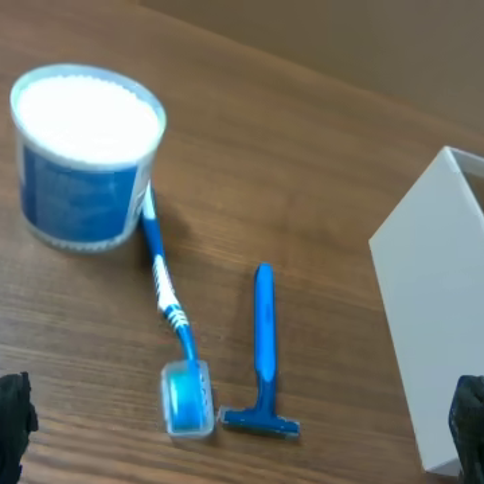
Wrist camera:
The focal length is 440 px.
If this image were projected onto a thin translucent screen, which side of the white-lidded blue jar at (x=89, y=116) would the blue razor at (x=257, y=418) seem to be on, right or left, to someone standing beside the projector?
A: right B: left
A
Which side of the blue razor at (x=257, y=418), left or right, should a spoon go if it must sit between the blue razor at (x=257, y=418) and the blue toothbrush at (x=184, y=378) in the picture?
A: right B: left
B
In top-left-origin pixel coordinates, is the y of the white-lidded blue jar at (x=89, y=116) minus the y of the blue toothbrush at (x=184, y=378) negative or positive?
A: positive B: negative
B
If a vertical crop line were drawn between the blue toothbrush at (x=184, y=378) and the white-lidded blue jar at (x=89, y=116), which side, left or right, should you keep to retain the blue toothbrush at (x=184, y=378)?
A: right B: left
A
